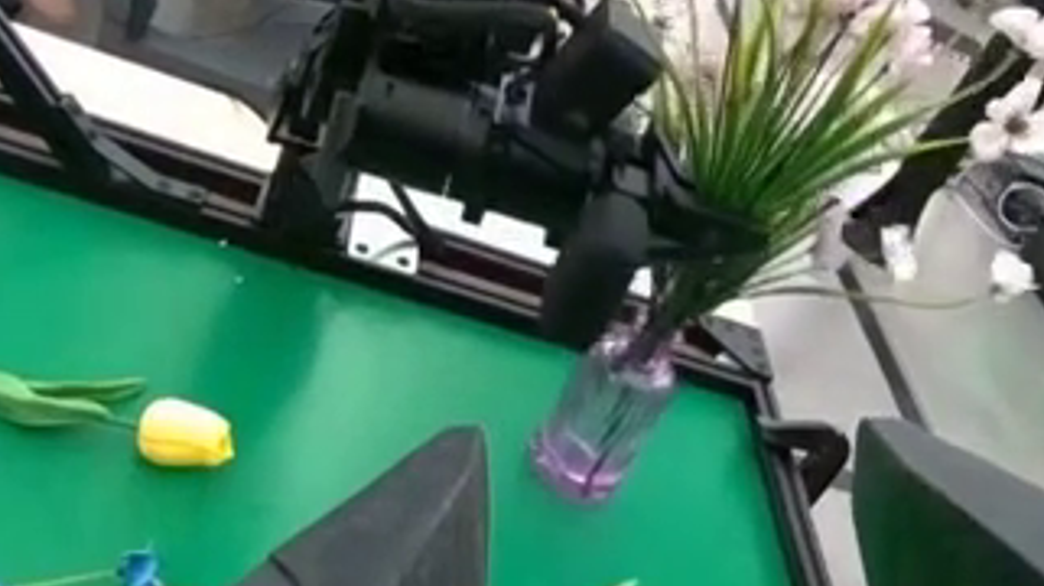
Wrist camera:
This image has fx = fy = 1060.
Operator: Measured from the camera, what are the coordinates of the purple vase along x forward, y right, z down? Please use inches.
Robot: (24.7, 1.0, 3.3)
